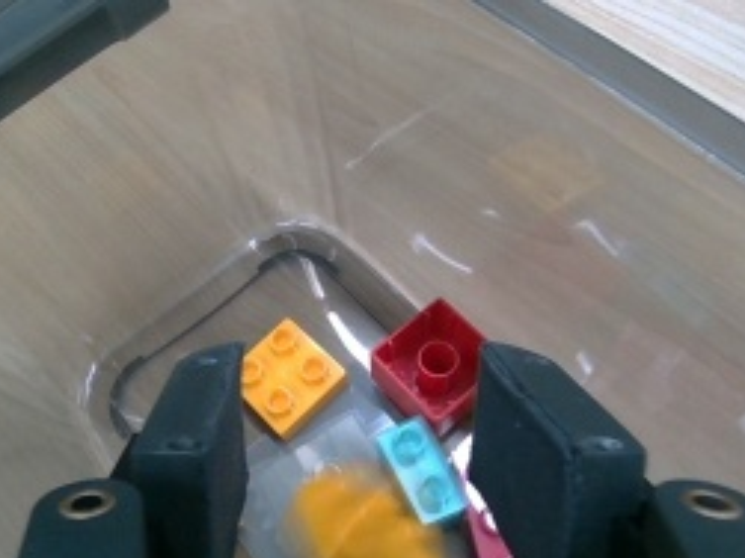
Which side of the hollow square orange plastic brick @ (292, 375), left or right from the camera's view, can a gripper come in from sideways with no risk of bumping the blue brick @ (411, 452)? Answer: left
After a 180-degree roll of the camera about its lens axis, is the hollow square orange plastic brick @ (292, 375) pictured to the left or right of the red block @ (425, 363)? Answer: right
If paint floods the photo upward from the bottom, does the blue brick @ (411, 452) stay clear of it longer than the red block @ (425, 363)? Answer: no
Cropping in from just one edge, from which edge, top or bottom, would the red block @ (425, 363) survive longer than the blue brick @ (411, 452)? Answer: bottom
